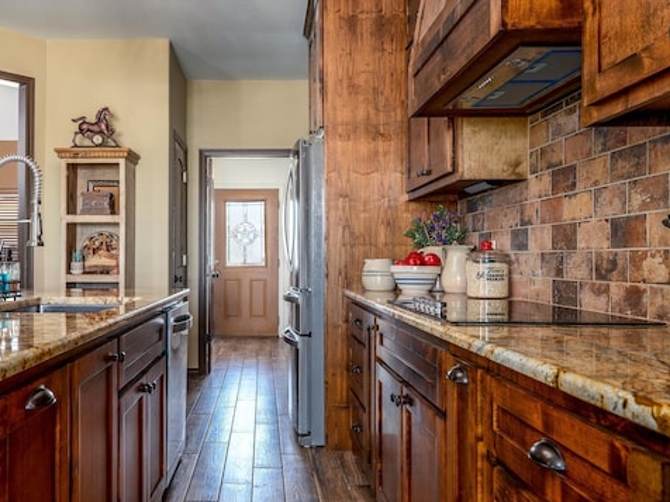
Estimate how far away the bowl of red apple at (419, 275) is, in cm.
285.2
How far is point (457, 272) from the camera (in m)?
2.66
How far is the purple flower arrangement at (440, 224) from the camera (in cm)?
306.6
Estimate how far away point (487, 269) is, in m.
2.33
